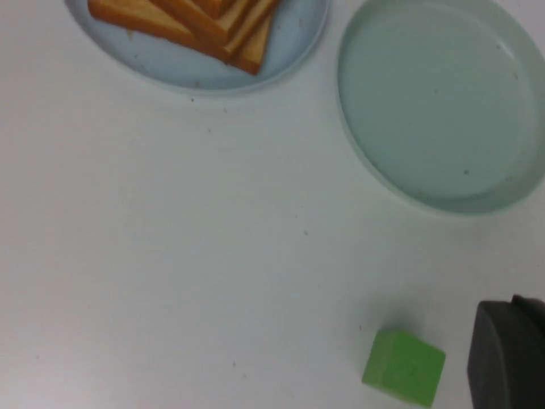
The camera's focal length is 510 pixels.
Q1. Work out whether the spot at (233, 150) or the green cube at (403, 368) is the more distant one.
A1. the spot at (233, 150)

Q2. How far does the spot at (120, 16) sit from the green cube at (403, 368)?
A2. approximately 28.5 centimeters

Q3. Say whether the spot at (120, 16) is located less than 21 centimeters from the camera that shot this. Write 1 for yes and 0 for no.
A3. 0

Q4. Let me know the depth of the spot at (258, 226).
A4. approximately 34.3 centimeters

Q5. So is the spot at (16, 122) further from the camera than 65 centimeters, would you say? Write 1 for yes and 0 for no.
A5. 0

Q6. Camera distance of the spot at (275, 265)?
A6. approximately 33.8 centimeters

